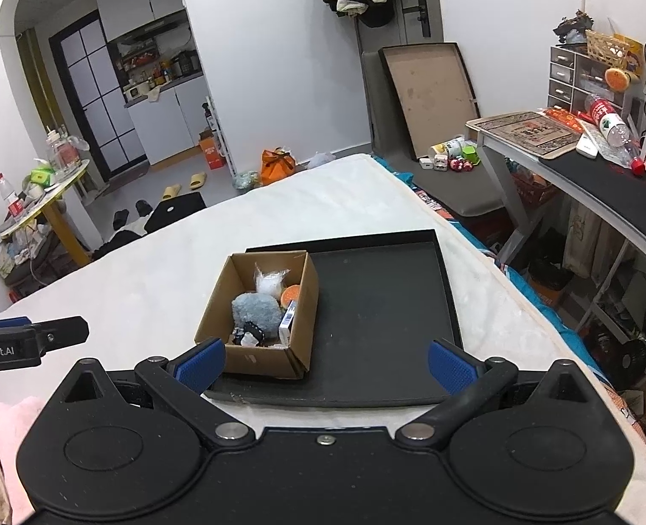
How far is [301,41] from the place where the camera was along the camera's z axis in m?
1.35

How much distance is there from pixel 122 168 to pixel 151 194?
3.461 ft

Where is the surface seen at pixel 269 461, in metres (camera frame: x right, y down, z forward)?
(-0.010, 0.036, 0.048)

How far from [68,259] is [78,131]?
6.700ft

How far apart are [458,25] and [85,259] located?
1.77m

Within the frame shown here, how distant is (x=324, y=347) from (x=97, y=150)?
3287 mm

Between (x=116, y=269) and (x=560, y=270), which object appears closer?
(x=560, y=270)

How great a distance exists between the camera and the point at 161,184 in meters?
2.21

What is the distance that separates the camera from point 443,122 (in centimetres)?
91.9

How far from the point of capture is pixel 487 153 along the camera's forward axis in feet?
1.70

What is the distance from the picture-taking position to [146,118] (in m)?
2.17

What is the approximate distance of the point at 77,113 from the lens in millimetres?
2157

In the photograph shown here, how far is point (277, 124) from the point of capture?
159.4 cm

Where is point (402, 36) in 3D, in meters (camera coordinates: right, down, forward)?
(0.344, -0.985, 1.093)

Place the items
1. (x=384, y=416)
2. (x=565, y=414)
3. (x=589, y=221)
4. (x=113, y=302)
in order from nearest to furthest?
(x=565, y=414), (x=384, y=416), (x=589, y=221), (x=113, y=302)

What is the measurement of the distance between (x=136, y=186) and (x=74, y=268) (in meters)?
1.41

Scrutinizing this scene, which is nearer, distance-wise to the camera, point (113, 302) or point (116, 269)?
point (113, 302)

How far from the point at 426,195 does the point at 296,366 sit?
52.8 centimetres

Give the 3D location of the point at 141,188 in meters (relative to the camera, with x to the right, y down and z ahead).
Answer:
(-1.501, -0.615, 2.275)

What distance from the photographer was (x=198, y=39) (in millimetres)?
1174

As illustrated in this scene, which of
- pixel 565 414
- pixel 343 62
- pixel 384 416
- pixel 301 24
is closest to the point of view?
pixel 565 414

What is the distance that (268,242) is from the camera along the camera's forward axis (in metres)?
0.70

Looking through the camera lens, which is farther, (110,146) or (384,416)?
(110,146)
